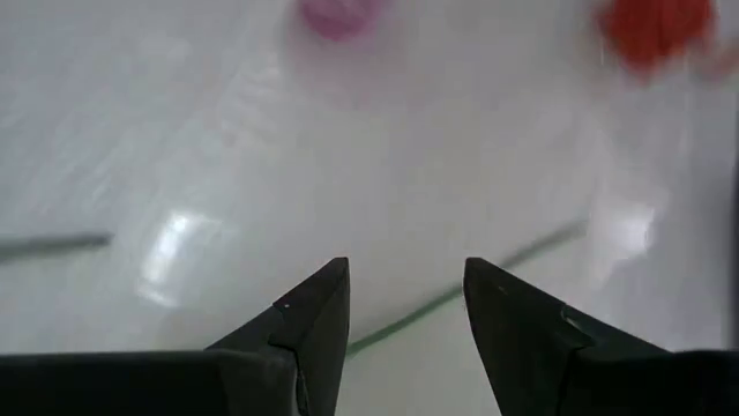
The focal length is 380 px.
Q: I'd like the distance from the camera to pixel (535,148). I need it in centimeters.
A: ~26.2 cm.
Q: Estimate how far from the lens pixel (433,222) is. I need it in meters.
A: ~0.225 m.
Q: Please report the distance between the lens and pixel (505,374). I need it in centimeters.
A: ~8.1 cm.
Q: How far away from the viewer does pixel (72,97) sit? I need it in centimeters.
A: ~18.0 cm.
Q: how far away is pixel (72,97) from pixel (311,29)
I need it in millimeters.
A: ~131 mm.
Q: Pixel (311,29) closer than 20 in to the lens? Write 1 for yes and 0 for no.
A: 1
